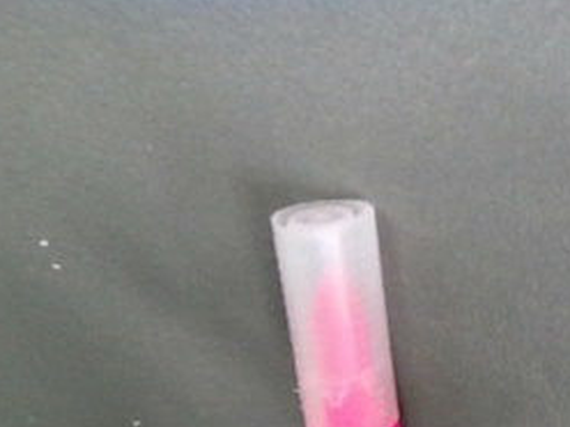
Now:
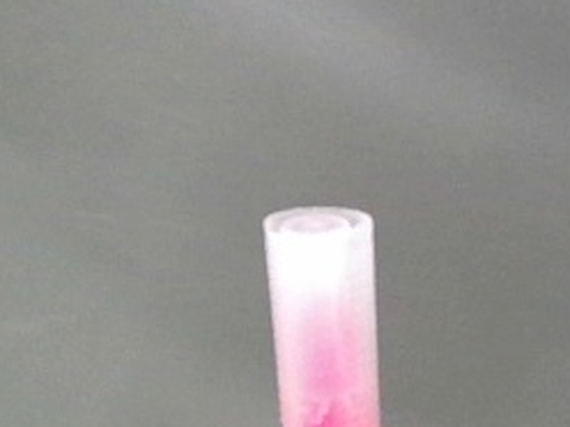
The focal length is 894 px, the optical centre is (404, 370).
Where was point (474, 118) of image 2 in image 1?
out of view
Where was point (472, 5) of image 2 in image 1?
out of view
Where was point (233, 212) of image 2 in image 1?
out of view
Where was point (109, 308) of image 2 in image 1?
out of view
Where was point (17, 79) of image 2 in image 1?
out of view
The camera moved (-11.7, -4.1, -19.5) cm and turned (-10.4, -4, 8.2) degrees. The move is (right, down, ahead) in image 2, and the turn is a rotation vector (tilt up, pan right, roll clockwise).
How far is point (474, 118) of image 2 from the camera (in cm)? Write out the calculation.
In image 1: out of view, so can't triangulate
Depth by eye: about 28.1 cm
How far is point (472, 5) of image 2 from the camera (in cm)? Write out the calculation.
In image 1: out of view, so can't triangulate
Depth by eye: about 26.0 cm
